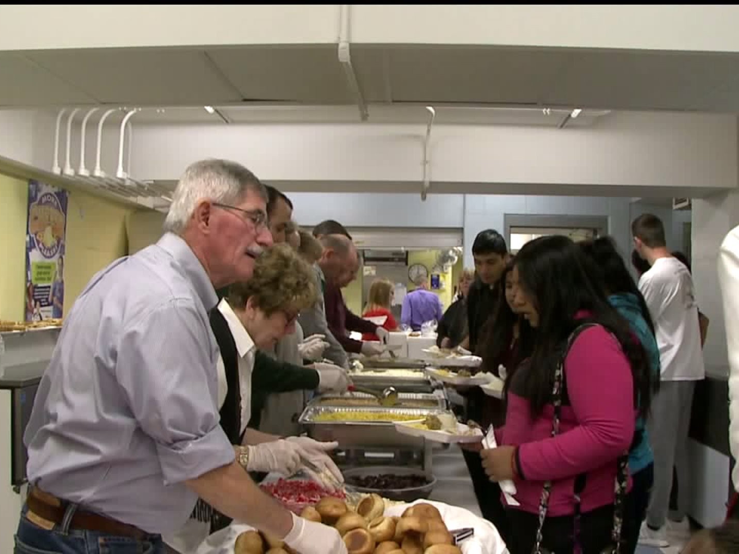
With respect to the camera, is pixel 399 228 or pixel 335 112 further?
pixel 399 228

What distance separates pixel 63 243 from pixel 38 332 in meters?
1.53

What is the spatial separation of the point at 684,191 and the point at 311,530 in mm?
3677

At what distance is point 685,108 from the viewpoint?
2625 millimetres

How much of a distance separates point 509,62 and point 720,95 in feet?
2.95

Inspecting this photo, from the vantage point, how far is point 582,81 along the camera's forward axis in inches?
93.2

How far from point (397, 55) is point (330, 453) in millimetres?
1308

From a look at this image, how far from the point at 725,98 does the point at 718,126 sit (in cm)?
154

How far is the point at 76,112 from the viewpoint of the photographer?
162 inches

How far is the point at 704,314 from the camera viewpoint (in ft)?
13.1

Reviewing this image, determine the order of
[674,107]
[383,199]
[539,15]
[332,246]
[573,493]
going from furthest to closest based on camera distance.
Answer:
[383,199] → [332,246] → [674,107] → [539,15] → [573,493]

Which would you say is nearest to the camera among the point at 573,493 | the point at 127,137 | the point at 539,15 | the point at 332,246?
the point at 573,493

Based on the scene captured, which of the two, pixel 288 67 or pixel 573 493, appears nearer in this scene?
pixel 573 493

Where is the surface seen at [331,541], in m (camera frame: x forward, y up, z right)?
(1.16, -0.48, -0.07)

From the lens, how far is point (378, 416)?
6.82 ft

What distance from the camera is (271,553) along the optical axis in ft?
3.86

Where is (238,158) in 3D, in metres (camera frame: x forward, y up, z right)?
(4.24, 0.78, -0.86)

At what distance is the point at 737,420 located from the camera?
1.19 meters

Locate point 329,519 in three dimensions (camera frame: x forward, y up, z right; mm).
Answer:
(1354, -508, -84)

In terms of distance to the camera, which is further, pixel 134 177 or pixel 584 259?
pixel 134 177

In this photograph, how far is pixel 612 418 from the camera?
1.45 meters

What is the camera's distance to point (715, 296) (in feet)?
13.0

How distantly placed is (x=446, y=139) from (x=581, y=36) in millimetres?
2049
